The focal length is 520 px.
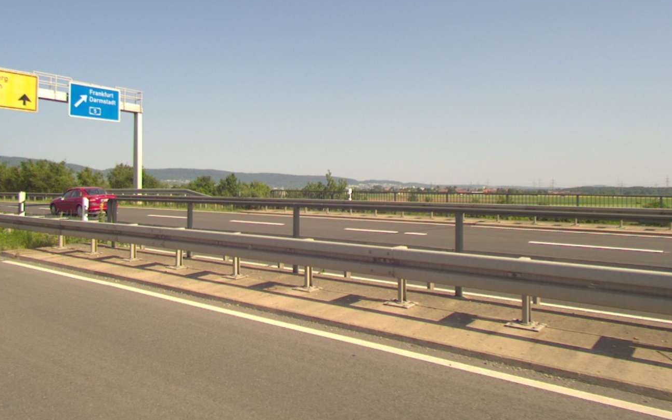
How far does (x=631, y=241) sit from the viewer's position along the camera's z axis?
1464 centimetres

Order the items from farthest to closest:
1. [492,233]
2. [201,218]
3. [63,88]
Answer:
[63,88] > [201,218] > [492,233]

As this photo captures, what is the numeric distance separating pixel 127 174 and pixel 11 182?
21480 mm

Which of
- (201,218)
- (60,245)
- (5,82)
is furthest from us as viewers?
(5,82)

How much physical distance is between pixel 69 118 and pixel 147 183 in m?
10.3

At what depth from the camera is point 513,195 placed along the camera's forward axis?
20286 mm

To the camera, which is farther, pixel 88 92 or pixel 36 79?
pixel 88 92

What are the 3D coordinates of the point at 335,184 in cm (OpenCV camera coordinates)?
(-9, -164, 3319)

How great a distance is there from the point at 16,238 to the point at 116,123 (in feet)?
82.6

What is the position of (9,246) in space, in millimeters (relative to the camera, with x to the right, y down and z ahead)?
(-6724, 734, 10368)

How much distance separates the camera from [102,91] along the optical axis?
32.6m

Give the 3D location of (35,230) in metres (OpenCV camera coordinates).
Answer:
(-6.17, 0.40, 10.33)

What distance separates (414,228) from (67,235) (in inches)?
476

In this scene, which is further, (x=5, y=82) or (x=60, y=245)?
(x=5, y=82)

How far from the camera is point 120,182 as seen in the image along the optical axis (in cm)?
4077

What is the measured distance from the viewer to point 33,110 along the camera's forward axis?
2903 cm

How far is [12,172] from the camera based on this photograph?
53.9 metres

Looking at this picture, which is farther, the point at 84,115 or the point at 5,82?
the point at 84,115

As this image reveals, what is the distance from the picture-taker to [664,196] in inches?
689

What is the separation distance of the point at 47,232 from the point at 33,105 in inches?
922

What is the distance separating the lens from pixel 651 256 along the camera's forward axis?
1237 cm

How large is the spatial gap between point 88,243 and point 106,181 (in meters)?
40.6

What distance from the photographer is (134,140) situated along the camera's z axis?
35.3m
